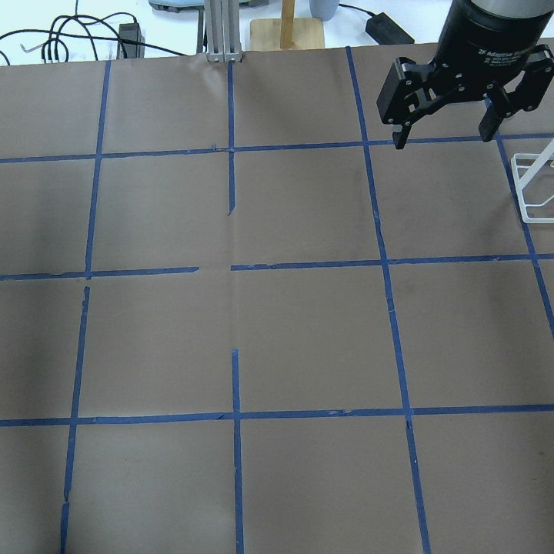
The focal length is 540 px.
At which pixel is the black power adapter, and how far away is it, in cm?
(381, 28), 116.3 cm
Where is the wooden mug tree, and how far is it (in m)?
(286, 31), 1.144 m
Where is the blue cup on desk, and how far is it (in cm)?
(322, 10), 117.8 cm
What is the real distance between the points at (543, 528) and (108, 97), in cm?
99.7
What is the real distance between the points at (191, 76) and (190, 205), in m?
0.29
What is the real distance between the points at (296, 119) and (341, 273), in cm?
32.1
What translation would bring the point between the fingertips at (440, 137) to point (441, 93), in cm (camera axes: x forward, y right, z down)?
-7.7, -3.1, -2.0
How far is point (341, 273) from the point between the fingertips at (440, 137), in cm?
33.1
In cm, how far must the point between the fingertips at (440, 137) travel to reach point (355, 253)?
33.2
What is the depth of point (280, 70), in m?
1.05
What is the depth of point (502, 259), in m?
0.86
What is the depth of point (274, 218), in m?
0.92
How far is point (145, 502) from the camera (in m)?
0.74
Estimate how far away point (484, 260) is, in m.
0.87
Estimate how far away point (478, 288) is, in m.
0.84
